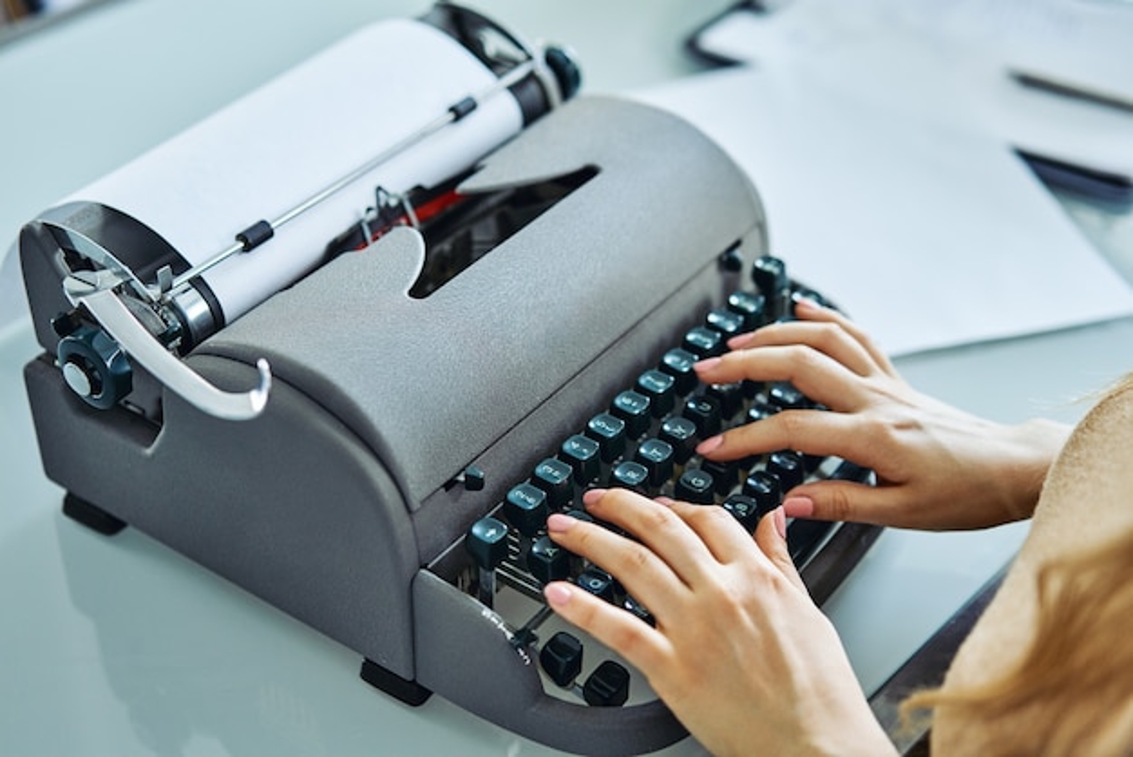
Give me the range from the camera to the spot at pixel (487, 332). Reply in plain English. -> Approximately 96.7 centimetres.
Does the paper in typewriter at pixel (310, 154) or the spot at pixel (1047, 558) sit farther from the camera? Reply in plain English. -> I'd go with the paper in typewriter at pixel (310, 154).
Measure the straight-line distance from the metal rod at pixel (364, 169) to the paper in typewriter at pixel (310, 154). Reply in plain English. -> Looks like 2.5 centimetres.
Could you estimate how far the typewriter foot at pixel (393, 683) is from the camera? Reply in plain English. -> The depth is 95.8 centimetres.
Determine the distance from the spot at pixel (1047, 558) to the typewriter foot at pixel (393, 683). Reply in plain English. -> 27.9 centimetres
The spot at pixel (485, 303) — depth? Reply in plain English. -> Its depth is about 97.7 centimetres.
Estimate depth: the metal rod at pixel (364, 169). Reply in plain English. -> The camera is 102.7 centimetres from the metal rod at pixel (364, 169).
